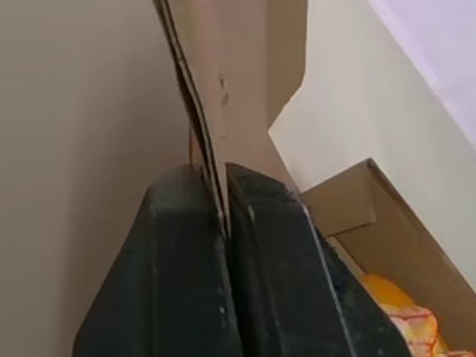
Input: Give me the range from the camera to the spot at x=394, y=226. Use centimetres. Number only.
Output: 34.8
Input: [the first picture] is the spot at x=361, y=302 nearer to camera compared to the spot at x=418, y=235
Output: yes
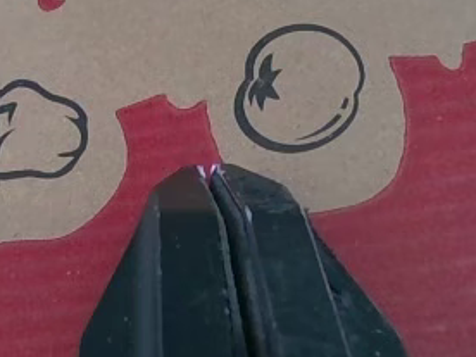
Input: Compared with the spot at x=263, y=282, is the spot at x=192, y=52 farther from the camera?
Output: yes
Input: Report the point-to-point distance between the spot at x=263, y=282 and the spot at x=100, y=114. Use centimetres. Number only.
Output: 5.8
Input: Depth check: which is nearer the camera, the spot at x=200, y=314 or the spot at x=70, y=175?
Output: spot at x=200, y=314
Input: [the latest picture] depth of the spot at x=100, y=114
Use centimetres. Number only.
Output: 11.7
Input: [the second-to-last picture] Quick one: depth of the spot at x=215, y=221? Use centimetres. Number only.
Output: 7.5
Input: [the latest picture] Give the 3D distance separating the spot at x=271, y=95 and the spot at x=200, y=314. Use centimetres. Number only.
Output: 5.3
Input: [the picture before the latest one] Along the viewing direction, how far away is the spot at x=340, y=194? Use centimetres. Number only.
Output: 33.7
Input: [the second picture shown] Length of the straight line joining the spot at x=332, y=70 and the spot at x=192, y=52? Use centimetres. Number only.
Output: 2.4
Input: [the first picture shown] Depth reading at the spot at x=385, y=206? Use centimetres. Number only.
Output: 34.1
